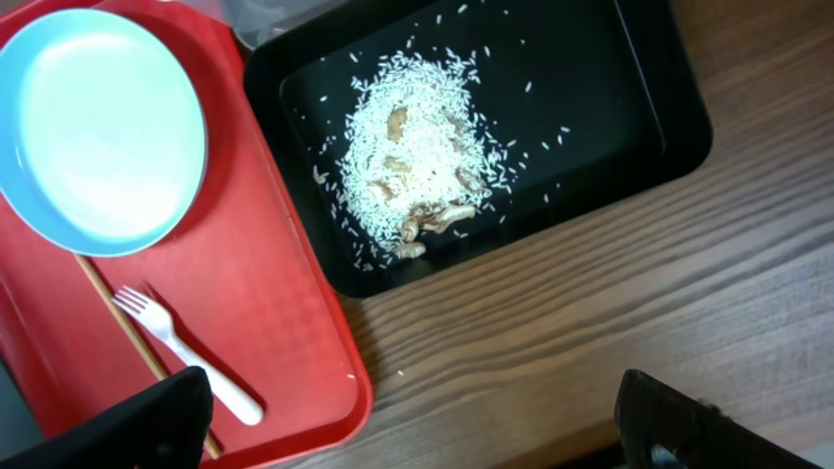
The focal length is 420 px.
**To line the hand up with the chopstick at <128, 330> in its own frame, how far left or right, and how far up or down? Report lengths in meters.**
Left by 0.246 meters / down by 0.154 meters.

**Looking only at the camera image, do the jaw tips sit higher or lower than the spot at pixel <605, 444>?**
Higher.

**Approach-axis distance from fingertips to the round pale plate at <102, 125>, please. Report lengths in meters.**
0.267 meters.

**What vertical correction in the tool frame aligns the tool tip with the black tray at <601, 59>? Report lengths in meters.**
Up by 0.060 meters.

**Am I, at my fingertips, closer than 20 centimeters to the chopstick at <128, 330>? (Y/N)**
N.

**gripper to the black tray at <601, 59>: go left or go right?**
Right.

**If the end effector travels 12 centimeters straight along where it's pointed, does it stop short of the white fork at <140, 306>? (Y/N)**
Y.

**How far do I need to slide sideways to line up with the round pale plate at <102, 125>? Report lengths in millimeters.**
Left by 250 millimeters.

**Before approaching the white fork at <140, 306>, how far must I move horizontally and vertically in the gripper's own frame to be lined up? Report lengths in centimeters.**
Left by 23.3 centimeters / down by 13.3 centimeters.

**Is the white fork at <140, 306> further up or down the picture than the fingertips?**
Up.

